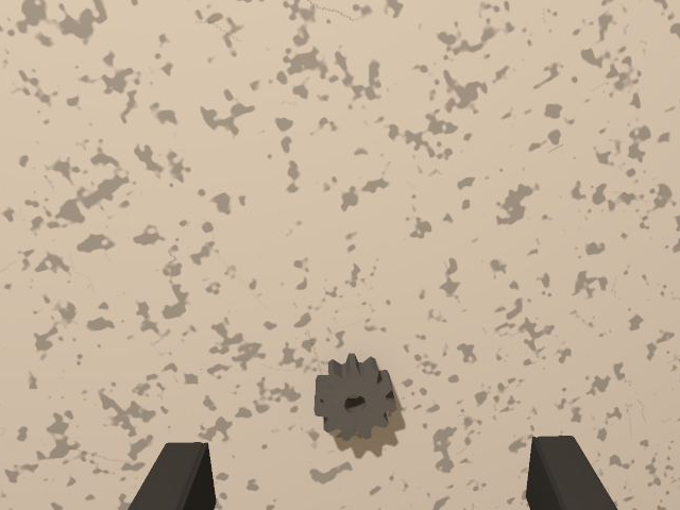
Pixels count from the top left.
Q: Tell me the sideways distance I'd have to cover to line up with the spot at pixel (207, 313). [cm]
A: 4.2 centimetres left, roughly.
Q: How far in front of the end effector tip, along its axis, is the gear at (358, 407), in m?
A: Approx. 0.033 metres.
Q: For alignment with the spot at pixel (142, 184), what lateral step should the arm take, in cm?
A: 5.4 centimetres left, approximately.
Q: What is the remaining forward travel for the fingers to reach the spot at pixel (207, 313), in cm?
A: That'd be 3.9 centimetres.
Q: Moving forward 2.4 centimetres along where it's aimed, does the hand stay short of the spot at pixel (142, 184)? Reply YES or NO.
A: YES
